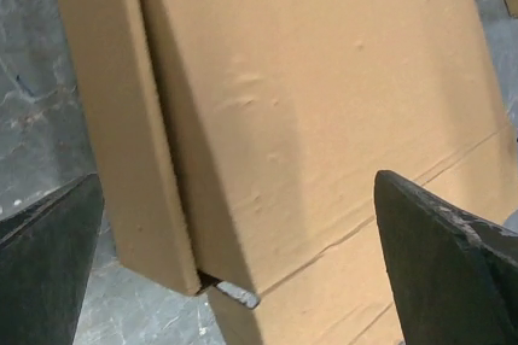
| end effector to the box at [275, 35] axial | 2.7 inches |
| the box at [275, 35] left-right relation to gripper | right |
